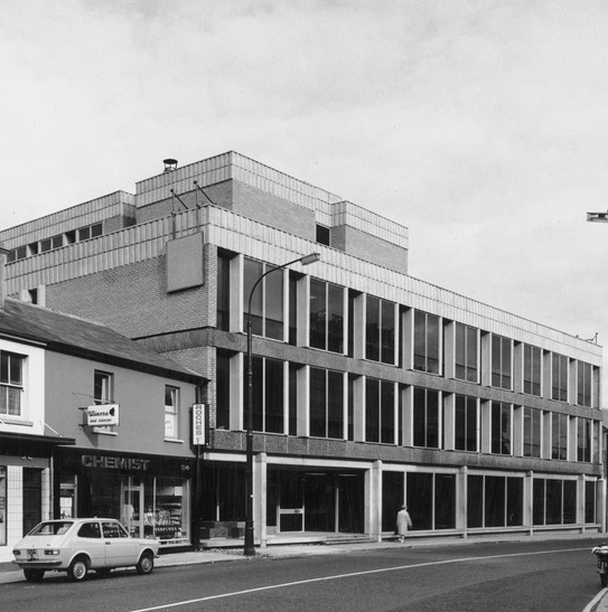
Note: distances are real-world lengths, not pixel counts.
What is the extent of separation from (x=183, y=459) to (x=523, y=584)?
14304mm

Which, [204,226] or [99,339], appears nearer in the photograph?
[99,339]

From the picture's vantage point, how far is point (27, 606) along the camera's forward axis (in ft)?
49.5

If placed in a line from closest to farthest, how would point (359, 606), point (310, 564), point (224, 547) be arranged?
point (359, 606), point (310, 564), point (224, 547)

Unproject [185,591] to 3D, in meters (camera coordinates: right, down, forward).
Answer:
(-2.13, 5.13, 17.53)

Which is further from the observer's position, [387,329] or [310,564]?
[387,329]

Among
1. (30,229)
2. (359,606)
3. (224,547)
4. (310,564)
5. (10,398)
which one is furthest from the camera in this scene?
(30,229)

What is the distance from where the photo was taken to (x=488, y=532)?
49283mm

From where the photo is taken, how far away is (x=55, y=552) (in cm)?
1984

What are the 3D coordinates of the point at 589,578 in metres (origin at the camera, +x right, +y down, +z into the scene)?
(6.46, 6.17, 22.09)

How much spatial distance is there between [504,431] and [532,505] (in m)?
4.98

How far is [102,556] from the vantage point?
2086 centimetres

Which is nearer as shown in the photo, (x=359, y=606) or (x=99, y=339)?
(x=359, y=606)

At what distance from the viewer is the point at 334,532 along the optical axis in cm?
4009

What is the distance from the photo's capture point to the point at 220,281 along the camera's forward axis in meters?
34.9

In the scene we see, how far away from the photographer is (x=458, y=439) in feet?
157

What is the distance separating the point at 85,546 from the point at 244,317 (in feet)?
52.9

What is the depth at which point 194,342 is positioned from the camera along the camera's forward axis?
3440 cm

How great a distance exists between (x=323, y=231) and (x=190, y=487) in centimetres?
1673

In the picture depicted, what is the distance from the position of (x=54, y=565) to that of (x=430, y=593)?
764 centimetres

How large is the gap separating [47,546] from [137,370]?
973cm

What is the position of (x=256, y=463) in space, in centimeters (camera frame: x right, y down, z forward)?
(-172, 577, 3552)

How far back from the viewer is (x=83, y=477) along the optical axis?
2603 centimetres
